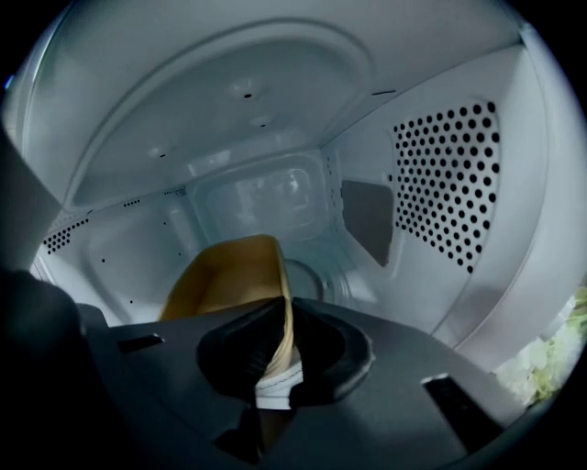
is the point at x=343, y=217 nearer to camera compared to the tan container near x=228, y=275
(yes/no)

No

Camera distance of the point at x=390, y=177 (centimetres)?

Approximately 8.0 cm.

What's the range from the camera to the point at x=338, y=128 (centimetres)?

Around 13.0 cm.

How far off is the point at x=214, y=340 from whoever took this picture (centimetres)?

I'd estimate 5.0 cm.

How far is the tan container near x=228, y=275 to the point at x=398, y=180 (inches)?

Looks like 8.1 in.

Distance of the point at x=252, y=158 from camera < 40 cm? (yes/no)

Yes

